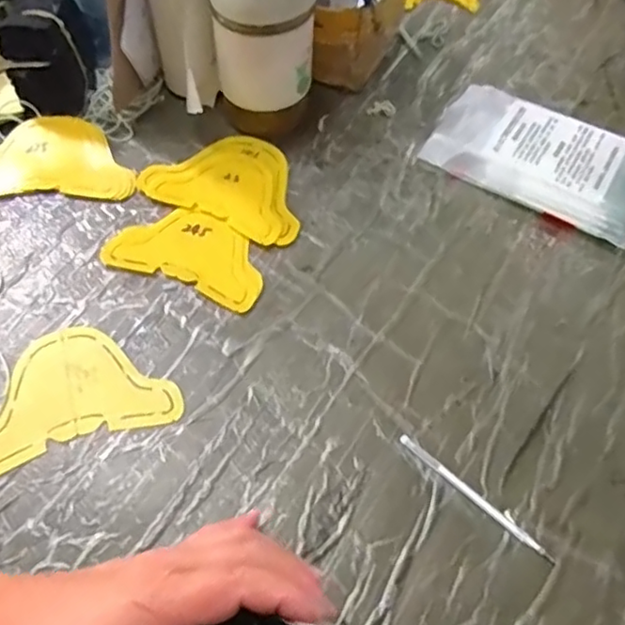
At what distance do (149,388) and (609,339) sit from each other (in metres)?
0.331

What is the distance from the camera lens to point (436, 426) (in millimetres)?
435

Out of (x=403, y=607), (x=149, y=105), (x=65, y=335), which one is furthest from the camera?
(x=149, y=105)

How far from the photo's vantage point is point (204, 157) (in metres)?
0.547

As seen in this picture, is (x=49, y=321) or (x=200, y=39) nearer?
(x=49, y=321)

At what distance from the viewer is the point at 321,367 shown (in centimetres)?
45.4

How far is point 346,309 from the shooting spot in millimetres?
478

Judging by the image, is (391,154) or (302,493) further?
(391,154)

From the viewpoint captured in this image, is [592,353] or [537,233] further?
[537,233]

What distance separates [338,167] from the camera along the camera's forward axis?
1.827ft

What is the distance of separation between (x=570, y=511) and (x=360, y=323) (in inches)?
7.08

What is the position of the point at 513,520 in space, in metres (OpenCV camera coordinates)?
(0.123, 0.127, 0.404)

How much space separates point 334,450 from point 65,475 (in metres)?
0.175

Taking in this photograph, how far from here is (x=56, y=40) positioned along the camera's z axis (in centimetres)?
52.5

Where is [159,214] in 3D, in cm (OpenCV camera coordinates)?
(-12.8, -8.2, 51.7)

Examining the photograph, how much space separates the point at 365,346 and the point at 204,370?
117mm

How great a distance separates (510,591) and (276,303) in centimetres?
23.9

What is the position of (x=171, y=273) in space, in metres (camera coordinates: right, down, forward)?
(-0.110, -0.031, 0.486)

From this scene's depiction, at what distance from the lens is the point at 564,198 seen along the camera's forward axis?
51.2cm

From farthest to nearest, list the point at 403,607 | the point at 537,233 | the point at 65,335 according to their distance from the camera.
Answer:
the point at 537,233
the point at 65,335
the point at 403,607

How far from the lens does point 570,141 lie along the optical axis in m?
0.534

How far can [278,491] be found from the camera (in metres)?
0.408

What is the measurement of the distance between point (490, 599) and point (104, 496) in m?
0.239
